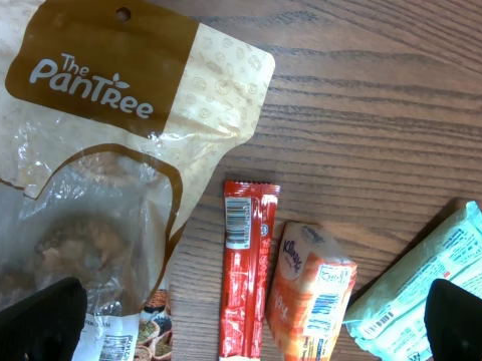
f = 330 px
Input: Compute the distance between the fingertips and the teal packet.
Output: 19.5 cm
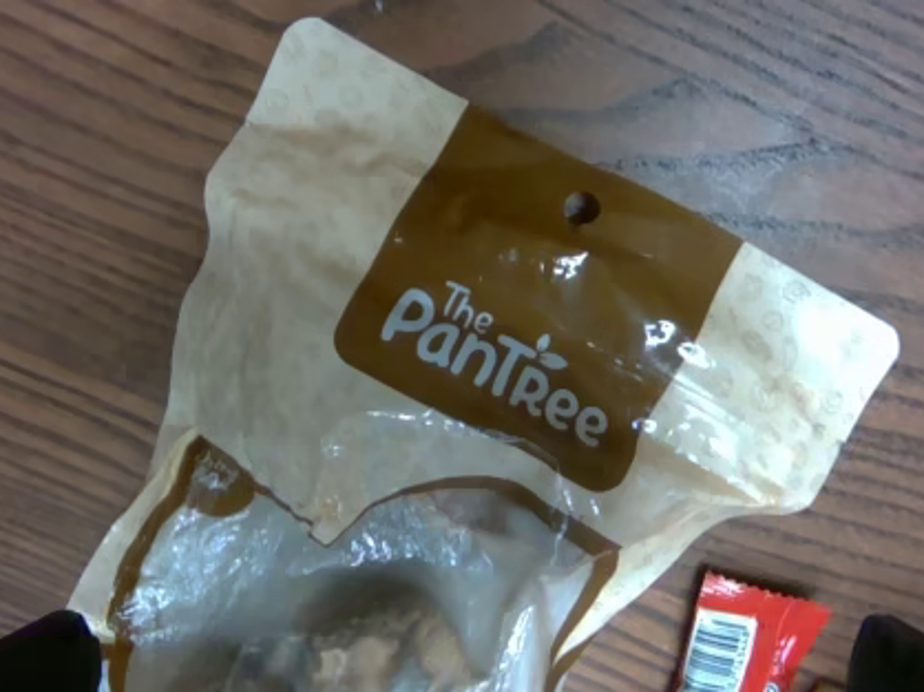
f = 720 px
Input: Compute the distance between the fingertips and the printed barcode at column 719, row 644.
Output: 12.0 cm
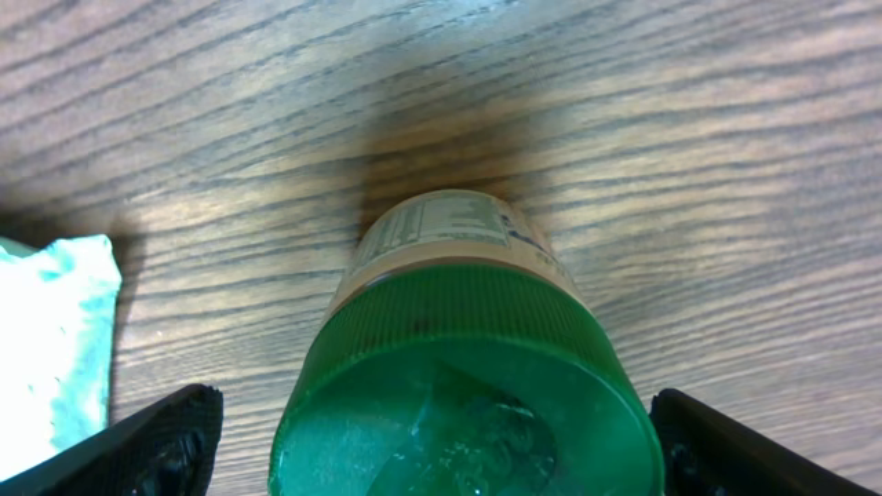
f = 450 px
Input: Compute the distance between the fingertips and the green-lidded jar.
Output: 3.0 cm
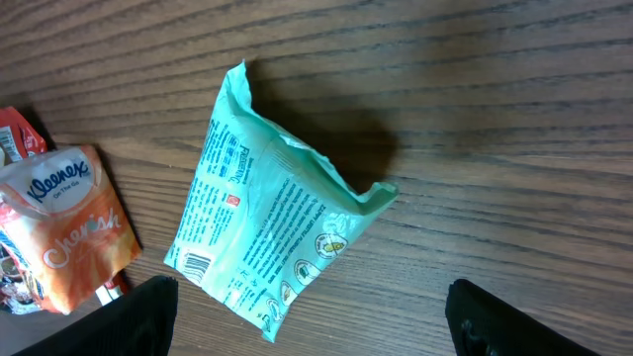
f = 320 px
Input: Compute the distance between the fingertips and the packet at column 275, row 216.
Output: 4.1 cm
